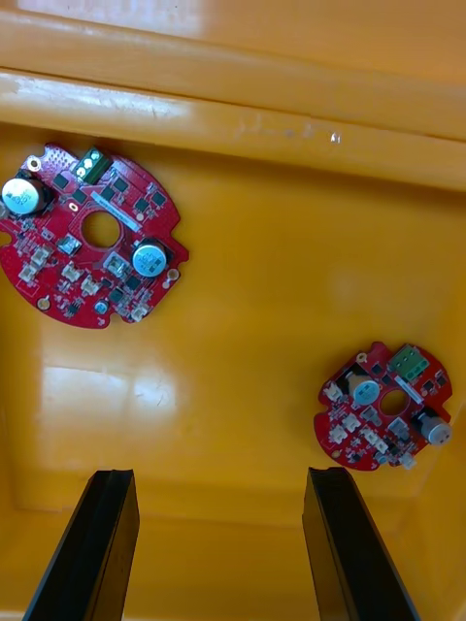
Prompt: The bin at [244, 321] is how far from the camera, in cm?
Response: 22.1

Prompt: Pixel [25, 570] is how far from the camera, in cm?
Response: 25.1

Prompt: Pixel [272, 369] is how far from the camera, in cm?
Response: 23.5

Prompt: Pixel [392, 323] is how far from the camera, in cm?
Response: 22.3

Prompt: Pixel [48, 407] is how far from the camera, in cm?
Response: 24.5

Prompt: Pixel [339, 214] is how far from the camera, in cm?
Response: 19.7

